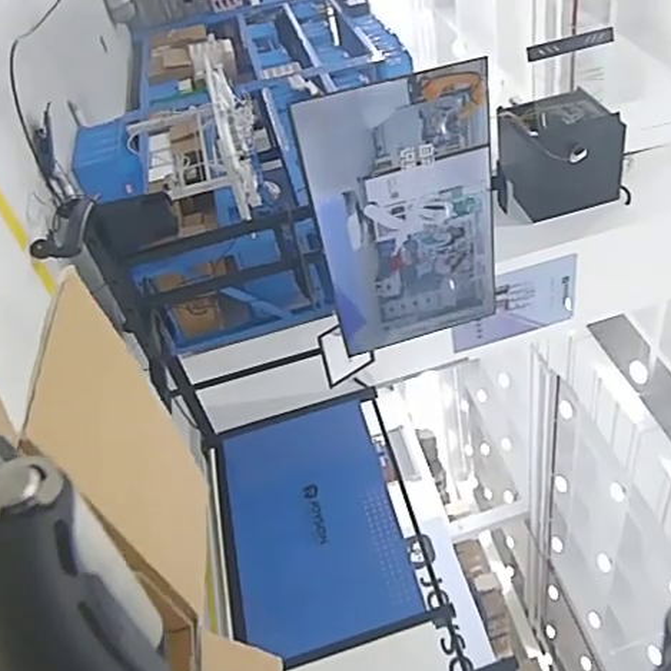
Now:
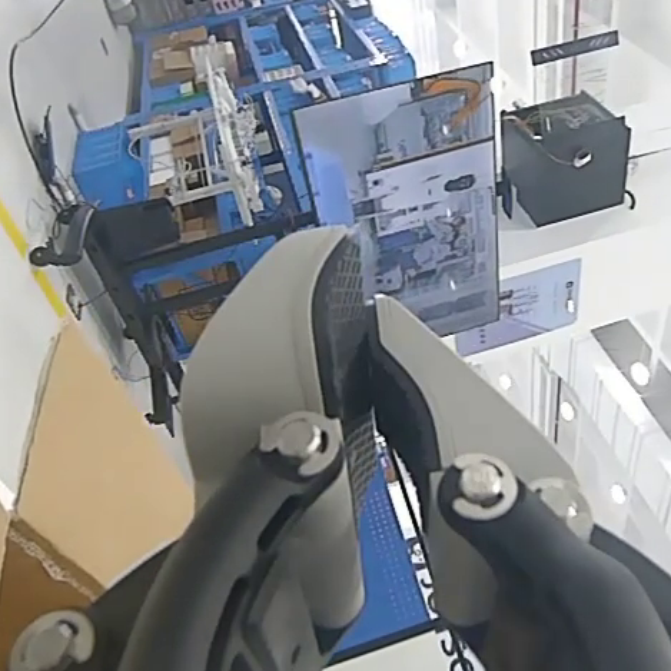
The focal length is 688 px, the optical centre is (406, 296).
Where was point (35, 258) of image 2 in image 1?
[35, 250]
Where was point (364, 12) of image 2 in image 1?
[361, 10]
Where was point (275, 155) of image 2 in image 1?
[273, 152]
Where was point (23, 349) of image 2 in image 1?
[23, 344]
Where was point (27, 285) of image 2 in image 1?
[28, 275]
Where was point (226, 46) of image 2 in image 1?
[225, 44]
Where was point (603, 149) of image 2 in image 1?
[598, 145]
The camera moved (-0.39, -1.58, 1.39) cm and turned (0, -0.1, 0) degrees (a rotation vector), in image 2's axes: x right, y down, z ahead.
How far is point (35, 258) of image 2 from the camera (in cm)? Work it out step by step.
Same point in image 1: (35, 250)
Lens distortion: too large to triangulate
Depth by eye ≈ 223.9 cm
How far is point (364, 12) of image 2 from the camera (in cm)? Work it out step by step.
Same point in image 1: (361, 10)
Lens distortion: small
With the camera's turn undone = (361, 10) rotated by (0, 0.1, 0) degrees = (362, 10)
Disparity in x = 362 - 364 = -2 px, too small to triangulate
Depth by eye ≈ 476.5 cm
